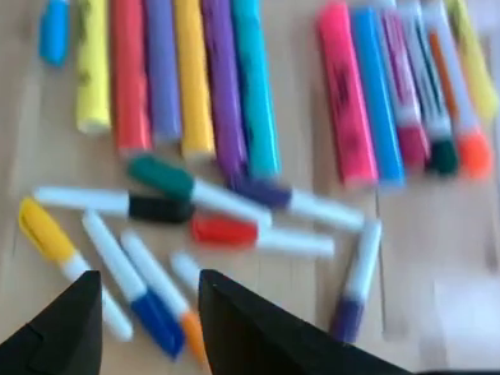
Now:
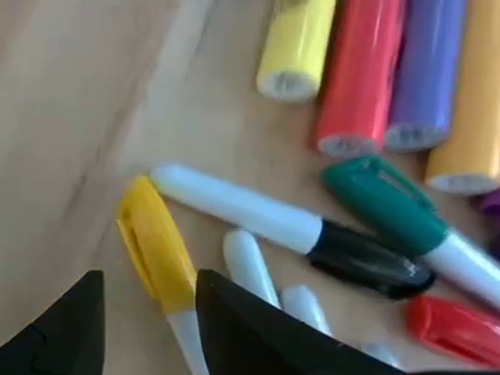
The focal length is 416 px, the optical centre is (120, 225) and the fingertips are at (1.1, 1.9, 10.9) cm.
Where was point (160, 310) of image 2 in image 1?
[57, 268]
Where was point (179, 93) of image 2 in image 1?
[37, 143]
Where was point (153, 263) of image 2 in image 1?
[47, 243]
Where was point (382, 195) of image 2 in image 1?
[157, 173]
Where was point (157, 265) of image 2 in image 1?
[50, 244]
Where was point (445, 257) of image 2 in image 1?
[197, 196]
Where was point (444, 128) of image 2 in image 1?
[180, 131]
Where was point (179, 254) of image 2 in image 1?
[60, 235]
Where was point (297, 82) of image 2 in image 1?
[98, 124]
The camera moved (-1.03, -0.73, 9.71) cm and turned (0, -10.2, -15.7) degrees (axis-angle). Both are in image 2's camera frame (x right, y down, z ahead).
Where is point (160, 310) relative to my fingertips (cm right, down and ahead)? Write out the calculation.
In image 1: (57, 268)
Lens distortion: small
Without the rotation = (57, 268) rotated by (0, 10.2, 15.7) degrees = (121, 259)
Disparity in y = 259 − 310 = -51 px
Pixels from centre = 259 − 225 = 34 px
Depth = (focal length × move down − pixels from centre × move ahead) / disparity = (416 × (-0.73) − 34 × 9.71) / (-51) = (-303.68 − 330.14) / (-51) = -633.82 / (-51) = 12.4 cm
Right of the camera = (x − centre x) × depth / focal length = (160 − 120) × 12.4 / 416 = 1.2 cm
Down from the camera = (y − centre y) × depth / focal length = (310 − 225) × 12.4 / 416 = 2.5 cm
Offset = (right, down, depth) − fingertips = (1.2, 2.5, 12.4) − (1.1, 1.9, 10.9) = (0.1, 0.6, 1.5) cm
Would closing now pinch that exact spot? maybe
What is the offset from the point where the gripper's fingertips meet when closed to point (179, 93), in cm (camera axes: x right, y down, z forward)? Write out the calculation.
In image 1: (37, 143)
Lens distortion: small
Without the rotation = (37, 143) rotated by (0, 10.2, 15.7) degrees = (136, 135)
Disparity in x = 136 − 179 = -43 px
Pixels from centre = 136 − 120 = 16 px
Depth = (focal length × move right − pixels from centre × move ahead) / disparity = (416 × (-1.03) − 16 × 9.71) / (-43) = (-428.48 − 155.36) / (-43) = -583.84 / (-43) = 13.6 cm
Right of the camera = (x − centre x) × depth / focal length = (179 − 120) × 13.6 / 416 = 1.9 cm
Down from the camera = (y − centre y) × depth / focal length = (93 − 225) × 13.6 / 416 = -4.3 cm
Offset = (right, down, depth) − fingertips = (1.9, -4.3, 13.6) − (1.1, 1.9, 10.9) = (0.8, -6.2, 2.7) cm
Would closing now pinch that exact spot? no
